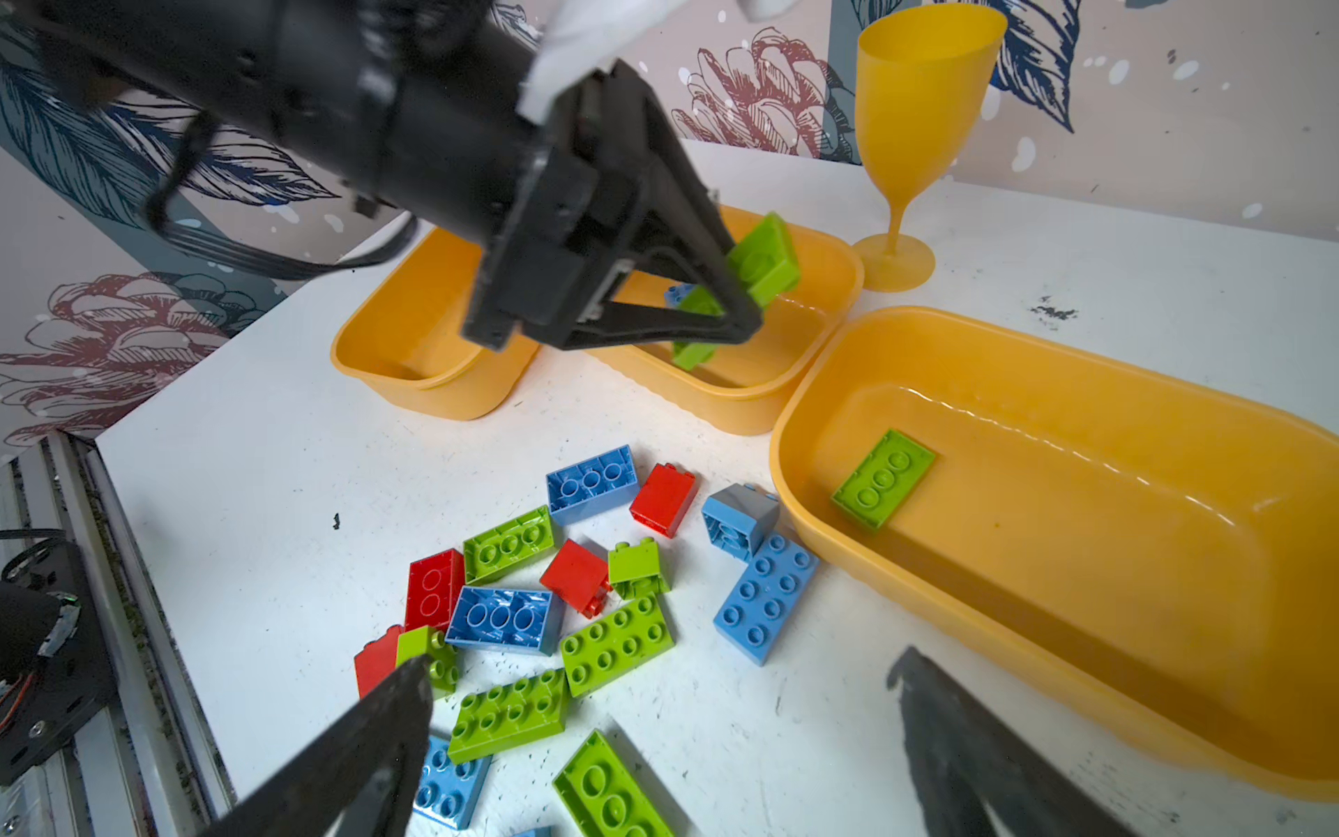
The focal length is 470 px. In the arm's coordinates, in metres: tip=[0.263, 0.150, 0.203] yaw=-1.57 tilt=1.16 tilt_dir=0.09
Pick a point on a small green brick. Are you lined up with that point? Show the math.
Small green brick: at (895, 466)
Where the gripper would land if lowered straight down: (737, 763)
Offset right in the picture ~ 0.117 m
Offset up in the picture ~ 0.143 m
Picture right, in the arm's axes = (cos(yaw), sin(yaw)) = (cos(-1.57), sin(-1.57)) = (0.001, -1.000)
Picture up, in the arm's axes = (-sin(yaw), cos(yaw)) = (1.000, 0.001)
Move = offset right * picture right + offset up * picture up = 0.117 * (0.001, -1.000) + 0.143 * (1.000, 0.001) = (0.143, -0.117) m
Target = tip + move = (0.263, 0.150) + (0.143, -0.117) = (0.406, 0.033) m
Length of the move = sqrt(0.143**2 + (-0.117)**2) = 0.185 m
Lined up (within 0.02 m)? 0.185 >= 0.02, so no
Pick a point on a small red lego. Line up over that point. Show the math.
Small red lego: at (434, 573)
Where the gripper would land if lowered straight down: (737, 763)
Offset right in the picture ~ -0.193 m
Offset up in the picture ~ 0.102 m
Picture right, in the arm's axes = (cos(yaw), sin(yaw)) = (cos(-1.57), sin(-1.57)) = (0.001, -1.000)
Picture up, in the arm's axes = (-sin(yaw), cos(yaw)) = (1.000, 0.001)
Move = offset right * picture right + offset up * picture up = -0.193 * (0.001, -1.000) + 0.102 * (1.000, 0.001) = (0.102, 0.193) m
Target = tip + move = (0.263, 0.150) + (0.102, 0.193) = (0.365, 0.343) m
Length of the move = sqrt(0.102**2 + 0.193**2) = 0.218 m
Lined up before the move (within 0.02 m)? 0.218 >= 0.02, so no
